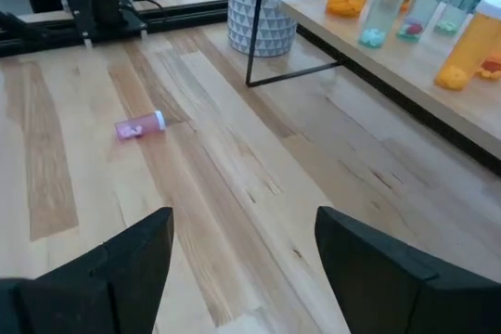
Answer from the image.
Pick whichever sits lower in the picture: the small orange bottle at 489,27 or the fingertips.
the fingertips
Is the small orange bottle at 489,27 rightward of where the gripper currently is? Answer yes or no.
yes
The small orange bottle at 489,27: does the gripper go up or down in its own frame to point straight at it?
up
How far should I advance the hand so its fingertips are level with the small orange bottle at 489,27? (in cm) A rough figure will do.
approx. 13 centimeters
